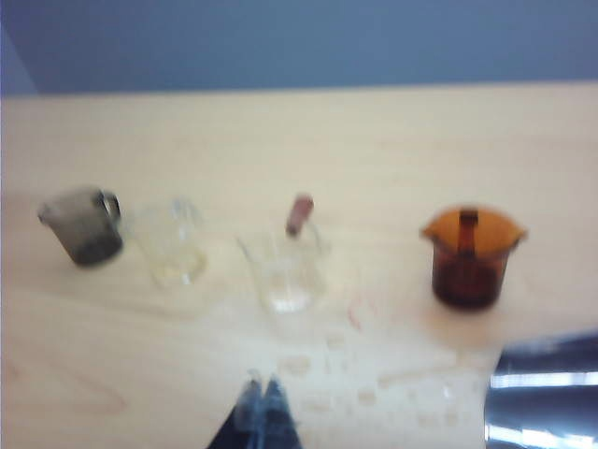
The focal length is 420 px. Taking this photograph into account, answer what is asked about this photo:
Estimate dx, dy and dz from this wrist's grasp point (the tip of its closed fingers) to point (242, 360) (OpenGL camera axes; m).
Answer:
(-0.036, -0.063, -0.214)

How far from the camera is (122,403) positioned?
11.60 inches

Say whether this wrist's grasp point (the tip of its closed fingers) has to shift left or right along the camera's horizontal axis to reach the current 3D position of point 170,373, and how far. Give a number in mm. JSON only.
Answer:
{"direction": "left", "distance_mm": 88}

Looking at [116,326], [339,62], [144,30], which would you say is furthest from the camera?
[144,30]

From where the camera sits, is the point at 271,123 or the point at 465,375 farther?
the point at 271,123

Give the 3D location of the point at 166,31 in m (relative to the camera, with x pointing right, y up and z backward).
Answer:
(-0.551, 0.767, -1.710)

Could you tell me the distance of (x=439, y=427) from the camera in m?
0.253

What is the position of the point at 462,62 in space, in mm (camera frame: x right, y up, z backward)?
(360, 368, -976)

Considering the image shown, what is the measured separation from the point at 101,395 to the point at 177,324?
2.84 inches

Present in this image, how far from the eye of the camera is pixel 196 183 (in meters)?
0.525

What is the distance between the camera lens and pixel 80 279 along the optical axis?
0.408 meters

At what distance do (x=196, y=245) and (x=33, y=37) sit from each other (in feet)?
8.014

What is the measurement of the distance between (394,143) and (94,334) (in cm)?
39.2

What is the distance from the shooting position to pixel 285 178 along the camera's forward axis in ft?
1.662

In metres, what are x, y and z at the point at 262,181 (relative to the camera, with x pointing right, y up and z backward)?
(-0.051, 0.049, -0.508)

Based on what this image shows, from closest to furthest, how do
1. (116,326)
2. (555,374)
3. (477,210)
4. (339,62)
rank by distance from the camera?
(555,374) < (477,210) < (116,326) < (339,62)

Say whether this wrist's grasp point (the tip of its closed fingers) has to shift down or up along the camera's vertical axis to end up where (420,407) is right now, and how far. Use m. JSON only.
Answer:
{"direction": "down", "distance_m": 0.077}

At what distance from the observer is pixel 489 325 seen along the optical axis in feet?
1.001

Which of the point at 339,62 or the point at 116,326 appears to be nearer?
the point at 116,326

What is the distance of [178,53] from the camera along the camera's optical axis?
175.8cm

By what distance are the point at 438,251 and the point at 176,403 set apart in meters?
0.211

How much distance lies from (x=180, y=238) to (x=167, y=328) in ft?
0.385

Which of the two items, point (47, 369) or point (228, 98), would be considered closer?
point (47, 369)

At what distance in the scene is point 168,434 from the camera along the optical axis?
27.2 centimetres

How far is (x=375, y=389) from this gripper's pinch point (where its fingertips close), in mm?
203

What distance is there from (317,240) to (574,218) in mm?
231

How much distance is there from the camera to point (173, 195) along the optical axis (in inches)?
20.05
